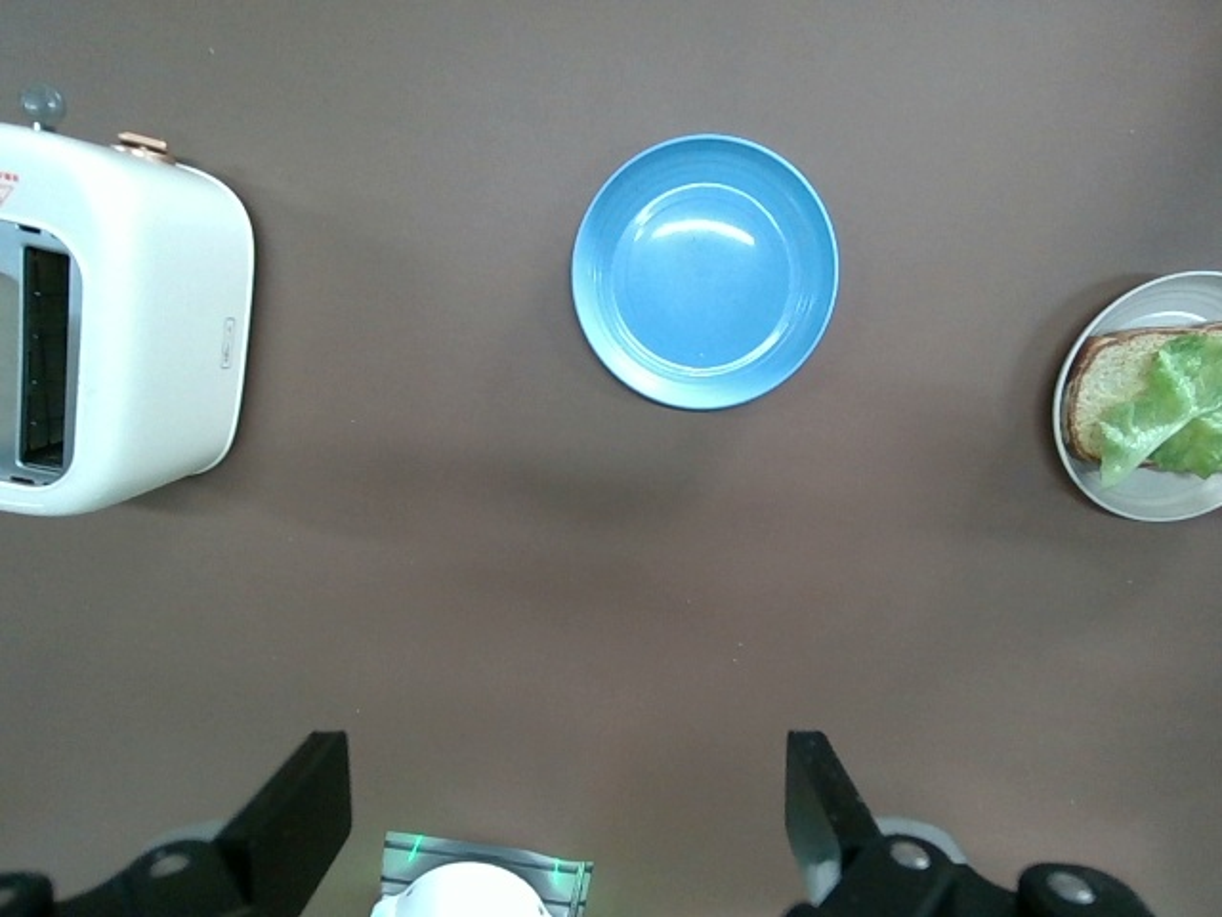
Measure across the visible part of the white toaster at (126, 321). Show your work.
True span ≈ 25.3 cm
Edge pixels: (126, 134), (126, 497)
Span in pixels = 497 − 134 = 363 px
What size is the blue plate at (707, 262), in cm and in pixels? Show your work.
True span ≈ 19.9 cm
Edge pixels: (705, 136), (705, 407)
Span in pixels = 407 − 136 = 271 px
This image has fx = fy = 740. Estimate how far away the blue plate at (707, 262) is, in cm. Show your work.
Depth = focal length × true span / span in pixels = 740 × 19.9 / 271 = 54.3 cm
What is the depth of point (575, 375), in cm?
59.3
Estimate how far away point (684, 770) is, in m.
0.68
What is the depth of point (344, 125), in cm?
54.8
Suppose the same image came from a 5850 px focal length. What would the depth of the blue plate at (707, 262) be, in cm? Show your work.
Depth = focal length × true span / span in pixels = 5850 × 19.9 / 271 = 429.6 cm
